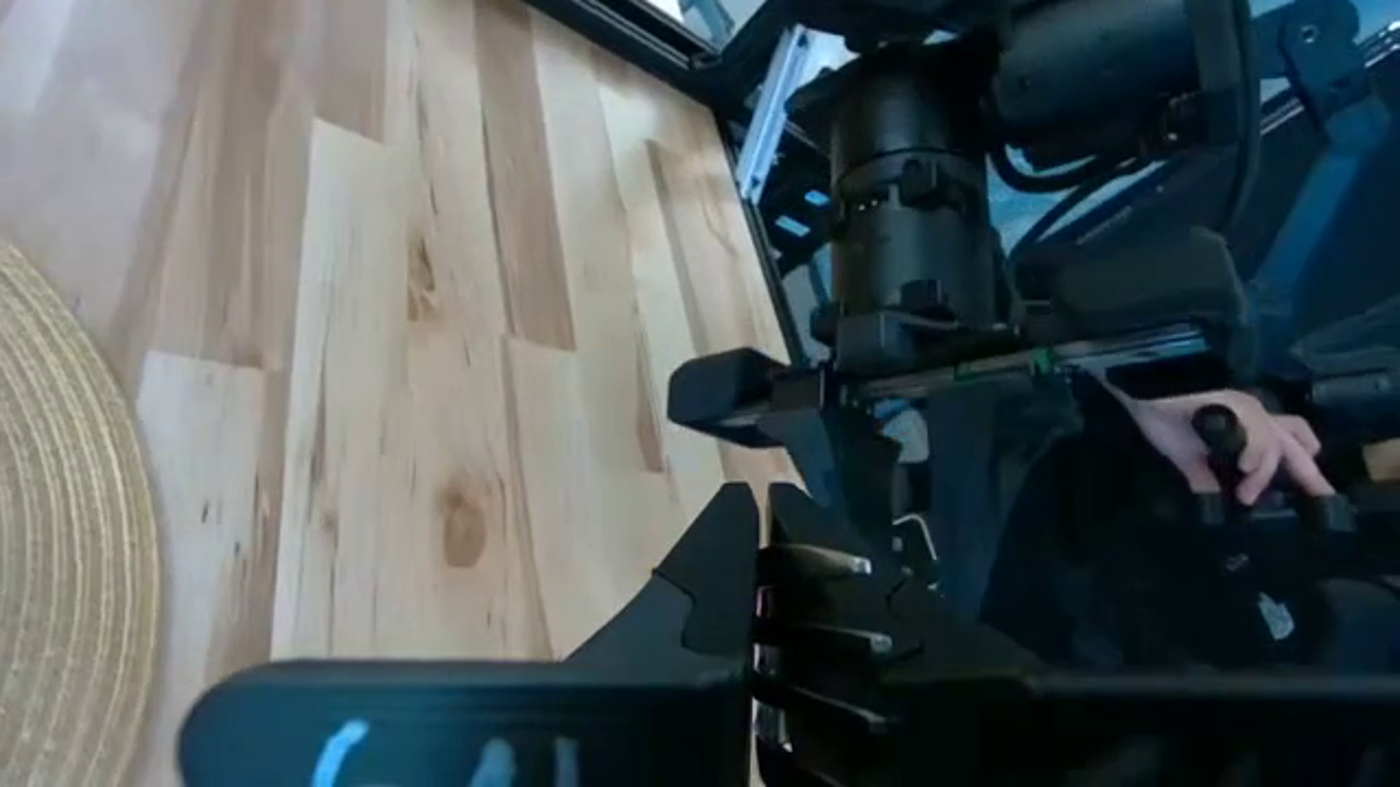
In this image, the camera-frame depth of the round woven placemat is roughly 0.200 metres.
